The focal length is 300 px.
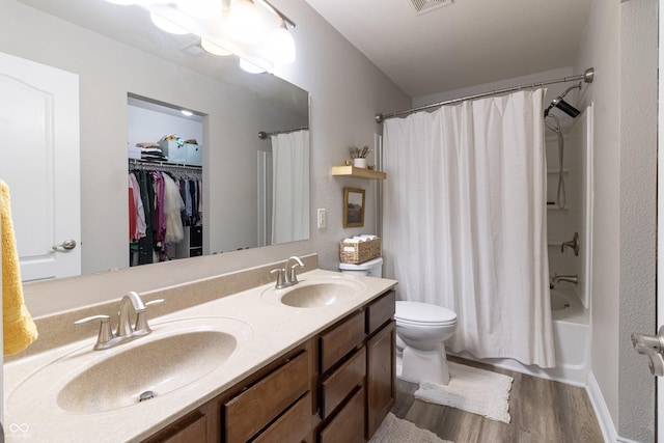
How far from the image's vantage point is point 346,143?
215 centimetres

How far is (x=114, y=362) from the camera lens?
81cm

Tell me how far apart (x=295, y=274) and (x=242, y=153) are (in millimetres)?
654

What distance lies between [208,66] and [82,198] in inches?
28.7

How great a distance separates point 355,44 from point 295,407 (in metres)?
2.30

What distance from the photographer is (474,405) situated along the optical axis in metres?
1.75

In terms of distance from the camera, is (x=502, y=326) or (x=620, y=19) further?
(x=502, y=326)

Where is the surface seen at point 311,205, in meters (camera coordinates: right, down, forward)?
(-0.12, -0.10, 1.83)

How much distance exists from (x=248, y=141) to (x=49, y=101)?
2.39 ft

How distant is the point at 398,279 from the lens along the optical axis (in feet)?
8.34

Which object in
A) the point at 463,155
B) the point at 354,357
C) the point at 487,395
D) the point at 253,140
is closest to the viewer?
the point at 354,357

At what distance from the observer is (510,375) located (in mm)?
2076

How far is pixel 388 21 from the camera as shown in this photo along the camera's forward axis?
196cm

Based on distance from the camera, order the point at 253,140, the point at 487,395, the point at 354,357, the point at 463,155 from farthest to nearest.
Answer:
the point at 463,155 → the point at 487,395 → the point at 253,140 → the point at 354,357

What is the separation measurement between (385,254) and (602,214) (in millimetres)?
1440

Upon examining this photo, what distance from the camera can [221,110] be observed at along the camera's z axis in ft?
4.38

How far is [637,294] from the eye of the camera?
127 cm

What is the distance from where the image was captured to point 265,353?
810 mm

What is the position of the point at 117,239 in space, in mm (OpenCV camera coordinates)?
(-715, 59, 1001)

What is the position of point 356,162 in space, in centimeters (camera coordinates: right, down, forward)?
(17, -40, 205)

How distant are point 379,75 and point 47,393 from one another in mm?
2759

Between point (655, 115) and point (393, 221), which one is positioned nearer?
point (655, 115)

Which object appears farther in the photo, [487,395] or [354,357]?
[487,395]
